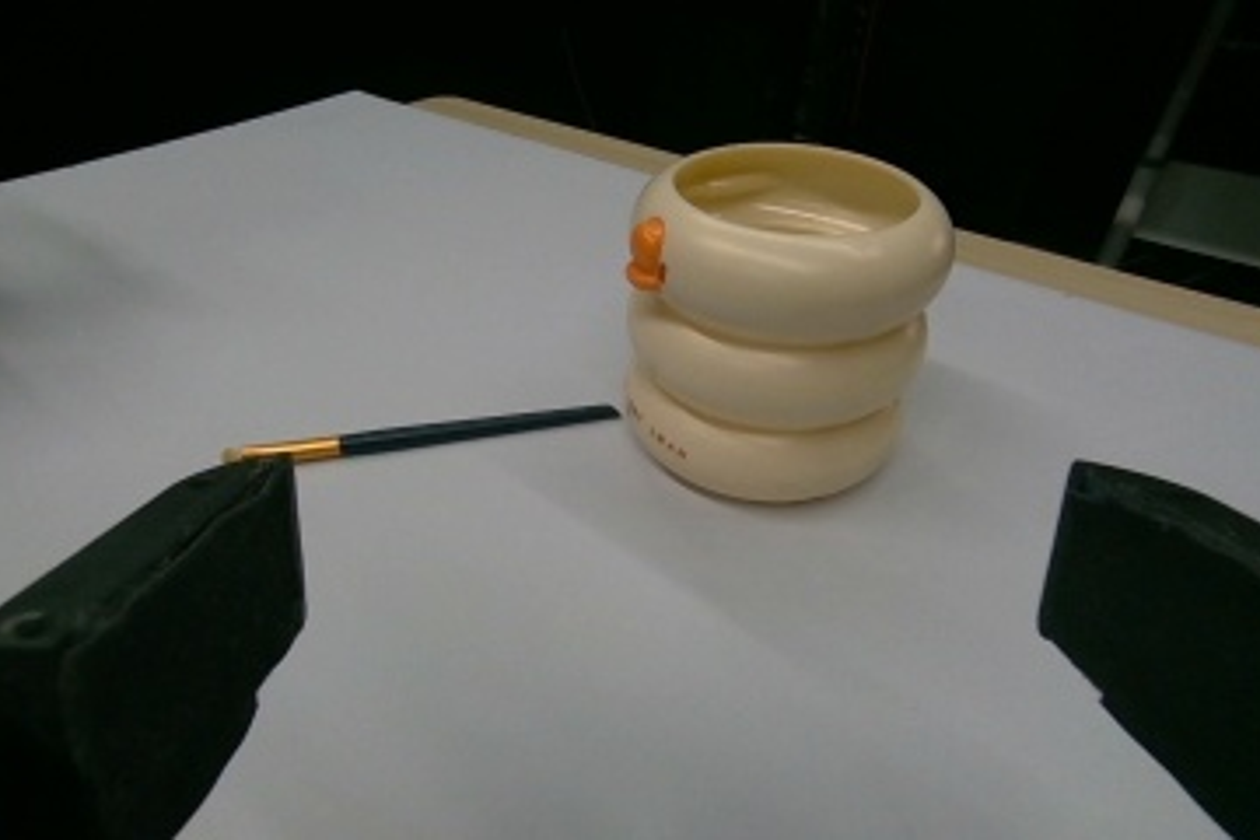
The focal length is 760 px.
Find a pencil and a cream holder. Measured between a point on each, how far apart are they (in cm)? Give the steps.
Pencil: pixel (355, 446), depth ≈ 29.0 cm
Cream holder: pixel (792, 243), depth ≈ 21.0 cm
Gap in the image plane ≈ 15.7 cm
Depth gap = 29.0 − 21.0 = 8.0 cm
Total distance = √(gap in the image plane² + depth gap²) = √(15.7² + 8.0²) = 17.6 cm
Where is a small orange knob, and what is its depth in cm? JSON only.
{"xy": [642, 271], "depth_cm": 23.4}
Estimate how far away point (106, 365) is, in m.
0.34
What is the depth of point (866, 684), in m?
0.21
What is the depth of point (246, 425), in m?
0.31
